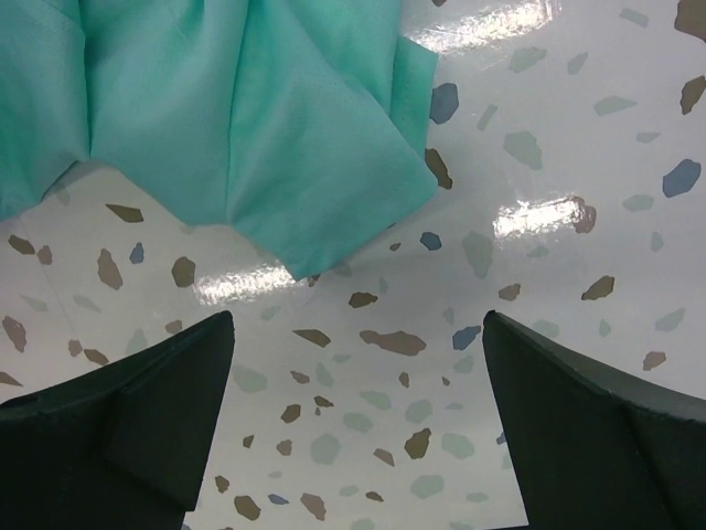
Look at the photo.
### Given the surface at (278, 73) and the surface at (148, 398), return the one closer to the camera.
The surface at (148, 398).

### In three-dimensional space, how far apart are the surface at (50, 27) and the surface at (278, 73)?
0.077 m.

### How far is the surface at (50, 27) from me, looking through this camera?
0.143 m.

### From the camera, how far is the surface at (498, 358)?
0.135 m.

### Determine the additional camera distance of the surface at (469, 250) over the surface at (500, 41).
0.026 m.

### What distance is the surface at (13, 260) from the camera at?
0.217 m.

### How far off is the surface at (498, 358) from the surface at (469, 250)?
0.066 m.

